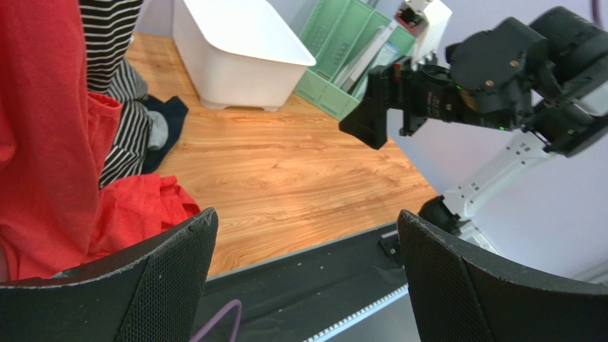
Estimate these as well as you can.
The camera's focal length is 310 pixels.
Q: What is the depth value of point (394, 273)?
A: 634 millimetres
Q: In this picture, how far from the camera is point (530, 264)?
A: 797 millimetres
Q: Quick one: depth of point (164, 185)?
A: 469 millimetres
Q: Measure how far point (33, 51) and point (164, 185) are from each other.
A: 310 millimetres
